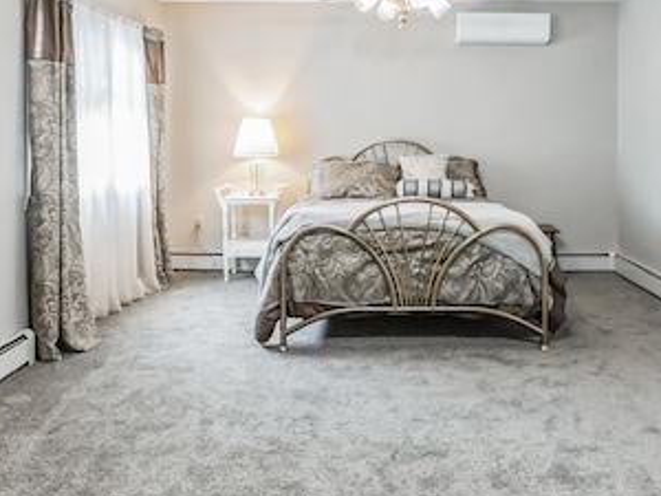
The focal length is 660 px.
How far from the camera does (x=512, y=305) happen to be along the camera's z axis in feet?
12.1

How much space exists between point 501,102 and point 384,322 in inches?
93.5

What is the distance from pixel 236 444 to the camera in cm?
261

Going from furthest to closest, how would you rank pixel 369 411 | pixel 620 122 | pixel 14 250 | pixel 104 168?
pixel 620 122 → pixel 104 168 → pixel 14 250 → pixel 369 411

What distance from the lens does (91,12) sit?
13.1 feet

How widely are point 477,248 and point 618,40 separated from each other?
2.90 meters

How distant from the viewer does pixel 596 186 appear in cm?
550

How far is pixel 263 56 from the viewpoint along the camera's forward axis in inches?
214

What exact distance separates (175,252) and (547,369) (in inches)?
136

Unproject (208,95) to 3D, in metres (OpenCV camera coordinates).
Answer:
(-1.03, -1.30, 5.53)

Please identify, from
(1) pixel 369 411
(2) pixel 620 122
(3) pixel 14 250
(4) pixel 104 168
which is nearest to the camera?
(1) pixel 369 411

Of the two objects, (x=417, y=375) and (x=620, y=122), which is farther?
(x=620, y=122)

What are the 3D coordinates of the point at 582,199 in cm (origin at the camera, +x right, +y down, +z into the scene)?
(216, -42, 552)

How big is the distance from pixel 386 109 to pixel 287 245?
234cm

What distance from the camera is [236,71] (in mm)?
5484

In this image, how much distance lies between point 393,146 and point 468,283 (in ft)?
7.11

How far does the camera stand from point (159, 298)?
15.9 feet

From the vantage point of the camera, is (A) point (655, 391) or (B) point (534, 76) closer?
(A) point (655, 391)

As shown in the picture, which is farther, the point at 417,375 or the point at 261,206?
the point at 261,206

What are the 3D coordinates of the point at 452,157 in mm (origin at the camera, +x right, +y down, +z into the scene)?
(1009, -750, 5315)

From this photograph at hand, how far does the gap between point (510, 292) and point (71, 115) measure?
2.60 meters

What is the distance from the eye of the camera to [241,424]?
2.78m

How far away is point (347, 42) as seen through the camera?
5.40m
